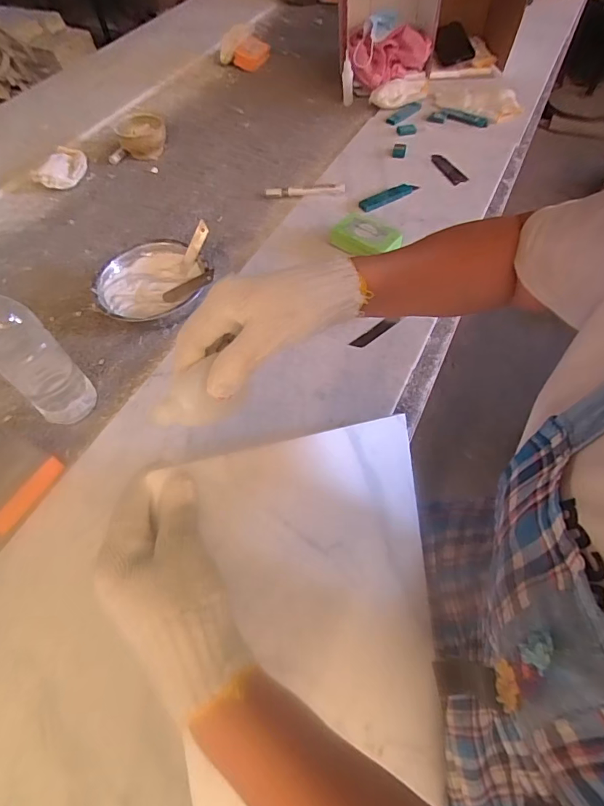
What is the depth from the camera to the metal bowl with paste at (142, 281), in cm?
62.6
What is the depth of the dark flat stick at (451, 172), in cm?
80.1
